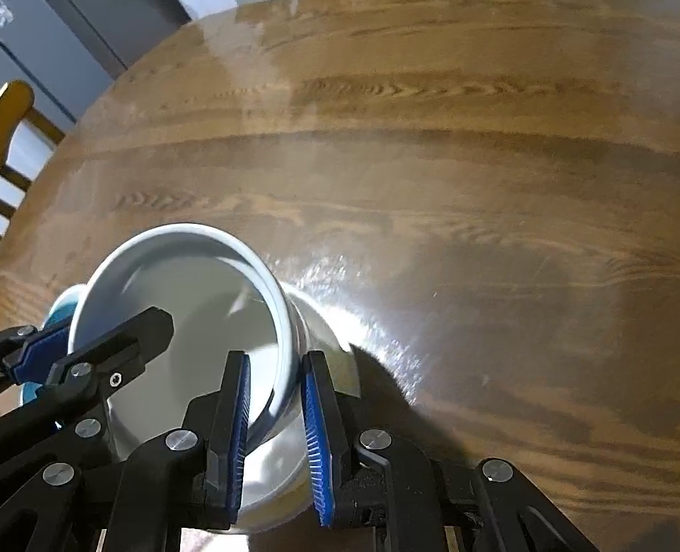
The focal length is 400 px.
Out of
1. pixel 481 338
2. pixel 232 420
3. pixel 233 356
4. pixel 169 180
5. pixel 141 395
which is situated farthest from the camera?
pixel 169 180

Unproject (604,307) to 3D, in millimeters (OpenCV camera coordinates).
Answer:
(168, 21, 215)

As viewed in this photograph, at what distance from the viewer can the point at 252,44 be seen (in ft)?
1.544

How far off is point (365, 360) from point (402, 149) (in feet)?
0.560

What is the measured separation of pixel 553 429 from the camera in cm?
19.5

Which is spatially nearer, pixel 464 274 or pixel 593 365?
pixel 593 365

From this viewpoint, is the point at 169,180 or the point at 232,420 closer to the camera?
the point at 232,420

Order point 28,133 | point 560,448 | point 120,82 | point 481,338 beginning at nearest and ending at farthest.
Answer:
point 560,448 < point 481,338 < point 120,82 < point 28,133

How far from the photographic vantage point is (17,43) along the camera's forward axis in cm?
90.2

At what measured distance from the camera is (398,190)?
297 millimetres

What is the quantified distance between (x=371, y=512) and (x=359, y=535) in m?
0.166

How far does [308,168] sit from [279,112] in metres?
0.095

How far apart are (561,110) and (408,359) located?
0.243 m

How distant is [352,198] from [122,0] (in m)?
1.329

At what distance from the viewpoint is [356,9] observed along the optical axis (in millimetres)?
440

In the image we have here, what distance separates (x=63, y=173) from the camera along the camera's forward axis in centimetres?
48.7

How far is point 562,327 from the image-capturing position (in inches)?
8.63

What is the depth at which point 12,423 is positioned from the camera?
0.073m

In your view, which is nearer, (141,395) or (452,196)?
(141,395)

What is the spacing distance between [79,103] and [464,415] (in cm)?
162.1

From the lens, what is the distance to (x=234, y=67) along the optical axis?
0.456 m

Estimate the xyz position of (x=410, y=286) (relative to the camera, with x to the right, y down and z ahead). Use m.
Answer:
(0.046, 0.007, 0.261)

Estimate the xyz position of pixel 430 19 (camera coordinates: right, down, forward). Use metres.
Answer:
(0.115, -0.286, 0.387)
